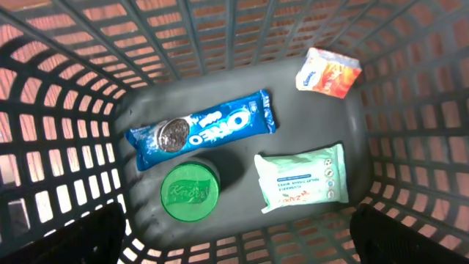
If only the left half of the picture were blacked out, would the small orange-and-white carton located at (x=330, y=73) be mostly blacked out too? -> No
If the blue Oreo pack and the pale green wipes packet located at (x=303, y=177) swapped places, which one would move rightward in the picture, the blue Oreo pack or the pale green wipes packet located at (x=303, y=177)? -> The blue Oreo pack
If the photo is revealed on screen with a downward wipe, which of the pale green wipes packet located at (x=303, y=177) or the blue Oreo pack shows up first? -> The blue Oreo pack
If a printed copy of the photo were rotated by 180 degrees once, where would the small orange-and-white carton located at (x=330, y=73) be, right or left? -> Left
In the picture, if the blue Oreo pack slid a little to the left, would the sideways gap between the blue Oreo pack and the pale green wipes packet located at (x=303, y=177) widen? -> Yes
